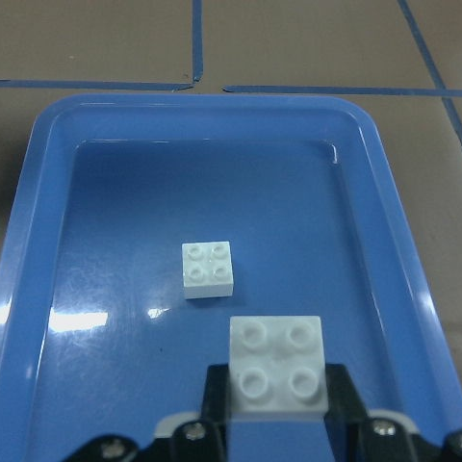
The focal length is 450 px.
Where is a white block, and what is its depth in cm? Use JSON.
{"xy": [276, 356], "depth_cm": 14.8}
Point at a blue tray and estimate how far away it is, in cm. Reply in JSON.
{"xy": [97, 346], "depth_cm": 27.7}
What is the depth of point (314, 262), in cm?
32.1
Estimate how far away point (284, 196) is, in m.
0.35
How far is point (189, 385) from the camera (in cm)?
26.8
